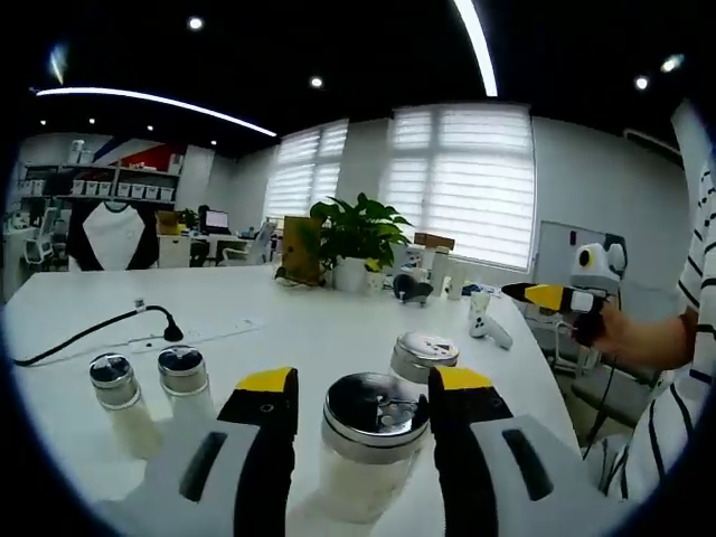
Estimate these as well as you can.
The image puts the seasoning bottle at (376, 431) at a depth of 8.0 centimetres.
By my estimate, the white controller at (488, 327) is 51.6 centimetres from the camera.
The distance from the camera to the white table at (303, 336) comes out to 42.6 centimetres.
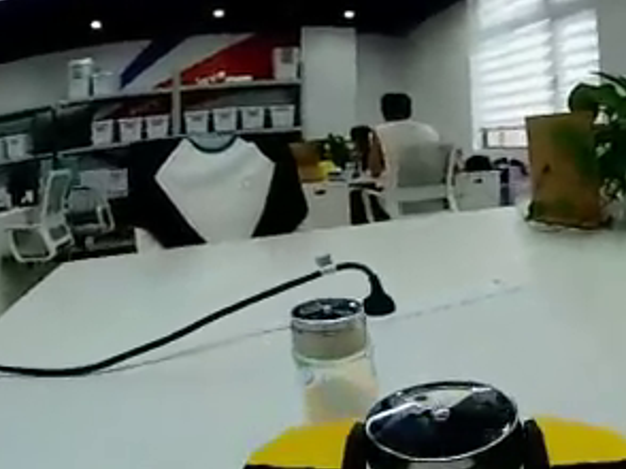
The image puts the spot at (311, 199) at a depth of 279.0 centimetres.
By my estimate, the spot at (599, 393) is 25.4 centimetres from the camera.
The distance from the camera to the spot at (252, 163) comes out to 117.6 centimetres.
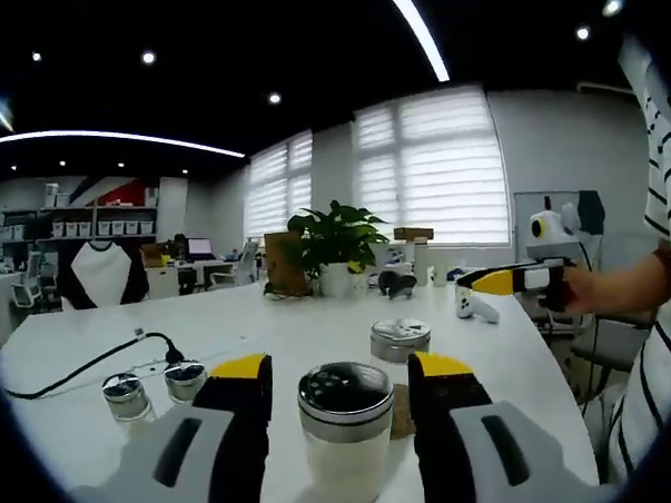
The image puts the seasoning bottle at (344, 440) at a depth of 9.0 centimetres.
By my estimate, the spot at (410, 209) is 233.7 centimetres from the camera.
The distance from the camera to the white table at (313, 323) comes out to 56.8 centimetres.
